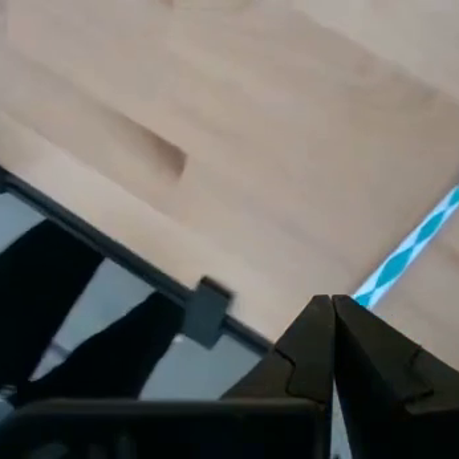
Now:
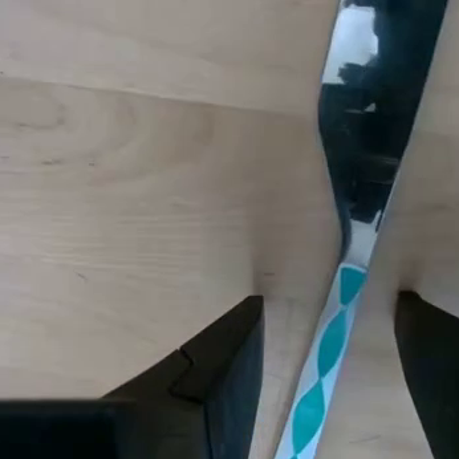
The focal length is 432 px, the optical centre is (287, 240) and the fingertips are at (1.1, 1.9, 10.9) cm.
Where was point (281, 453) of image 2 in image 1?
[371, 279]
